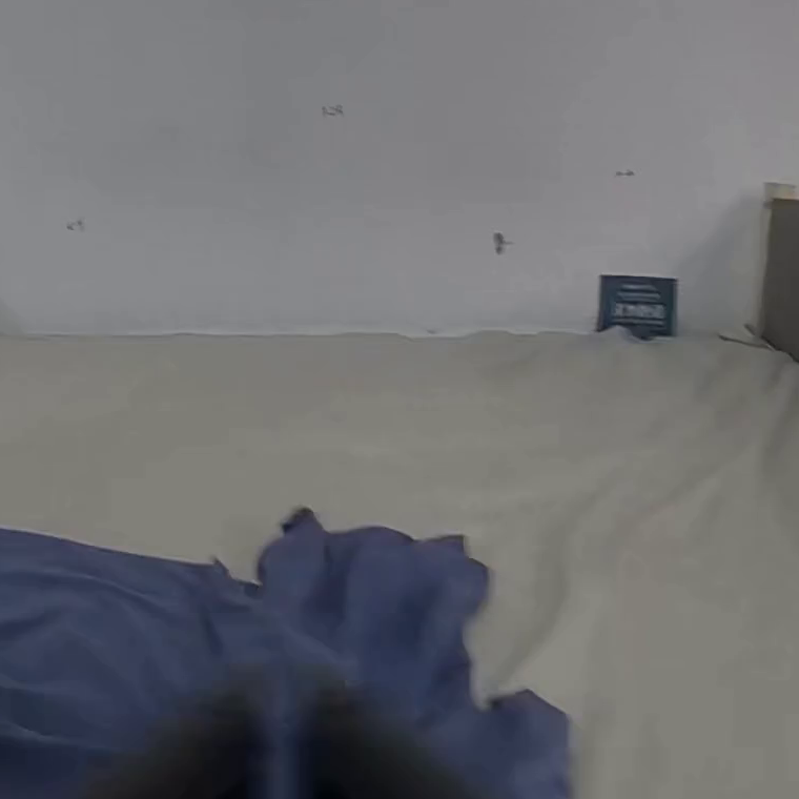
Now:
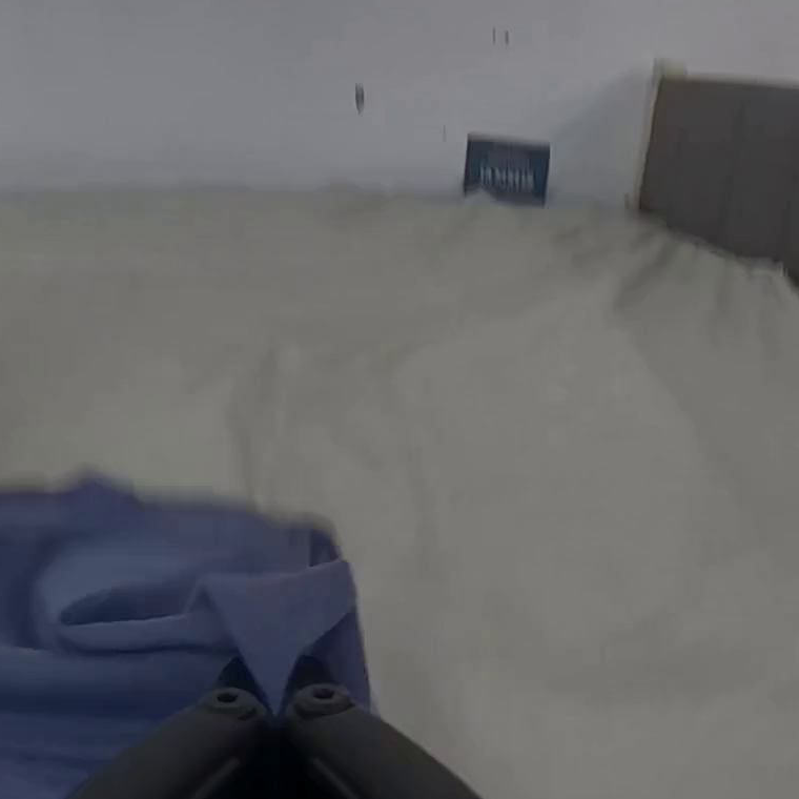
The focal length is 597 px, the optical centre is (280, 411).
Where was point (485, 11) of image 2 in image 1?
[607, 150]
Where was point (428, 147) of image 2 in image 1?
[563, 288]
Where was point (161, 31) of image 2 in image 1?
[306, 182]
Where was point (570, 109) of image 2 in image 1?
[691, 240]
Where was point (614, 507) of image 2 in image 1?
[769, 682]
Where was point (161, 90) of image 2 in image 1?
[309, 240]
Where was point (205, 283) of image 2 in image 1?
[407, 472]
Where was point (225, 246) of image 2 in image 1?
[410, 425]
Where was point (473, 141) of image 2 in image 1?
[606, 280]
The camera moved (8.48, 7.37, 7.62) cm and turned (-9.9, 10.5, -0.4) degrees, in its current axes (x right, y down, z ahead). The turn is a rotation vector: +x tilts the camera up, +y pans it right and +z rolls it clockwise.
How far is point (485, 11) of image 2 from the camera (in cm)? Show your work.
Same point in image 1: (607, 150)
Lens distortion: too large to triangulate
Estimated depth ≈ 95.7 cm
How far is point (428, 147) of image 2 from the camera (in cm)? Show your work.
Same point in image 1: (563, 288)
Lens distortion: too large to triangulate
Estimated depth ≈ 110.9 cm
